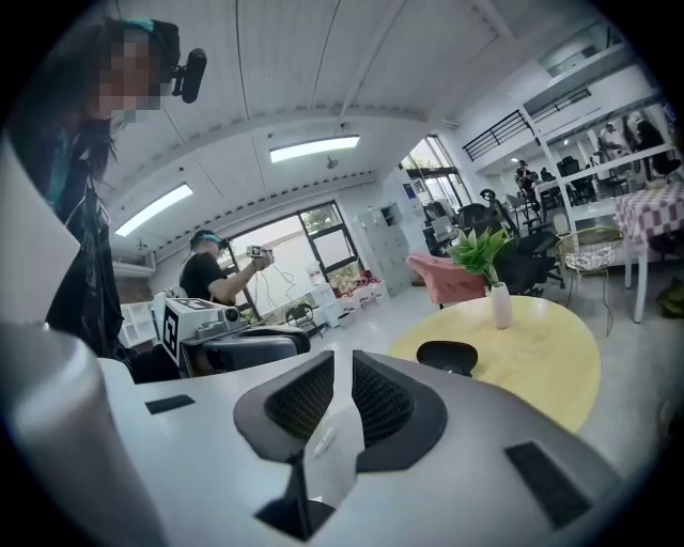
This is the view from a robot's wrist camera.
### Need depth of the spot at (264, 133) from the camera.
~4.8 ft

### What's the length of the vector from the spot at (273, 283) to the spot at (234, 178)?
~7.0 ft

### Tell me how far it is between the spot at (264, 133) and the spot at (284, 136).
~0.9 ft

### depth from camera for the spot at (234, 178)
~6.5 ft

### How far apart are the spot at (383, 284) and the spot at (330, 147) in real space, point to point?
~8.5 ft

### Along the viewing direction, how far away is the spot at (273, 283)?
~10.9 ft

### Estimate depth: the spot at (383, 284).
~10.8 ft

